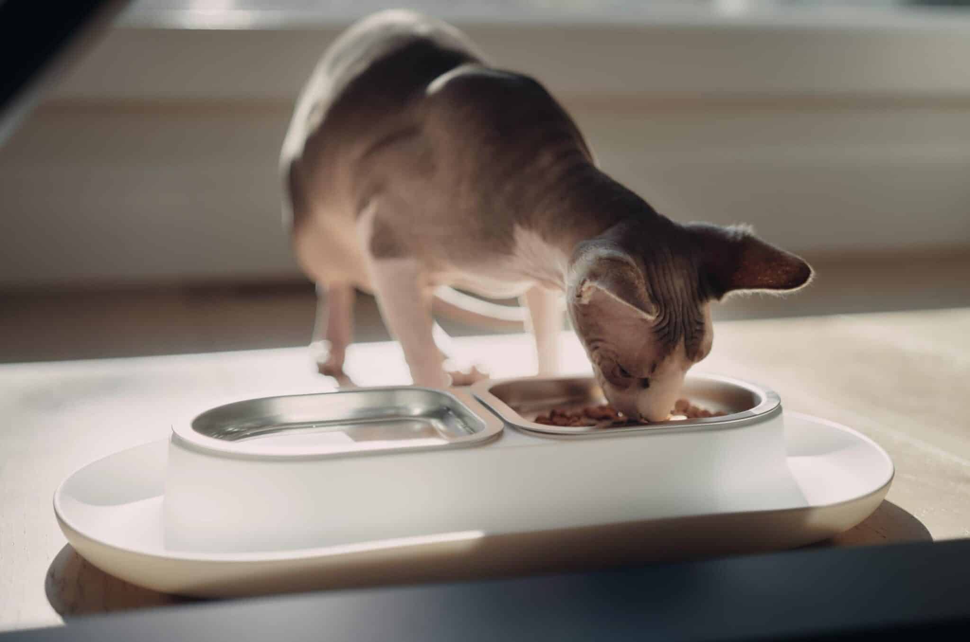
Prompt: How far is the hairless cat near (x=494, y=216) away from the bowl of kibble near (x=603, y=418)?
Response: approximately 14.2 centimetres

Prompt: Determine the length of the bowl of kibble near (x=603, y=418).
Response: approximately 14.2 centimetres

Prompt: How far does the hairless cat lie from the point of view of this shot?
Response: approximately 77.4 centimetres

Prompt: Can you tell how far the bowl of kibble near (x=603, y=418) is from the camera?
Response: approximately 68.6 centimetres

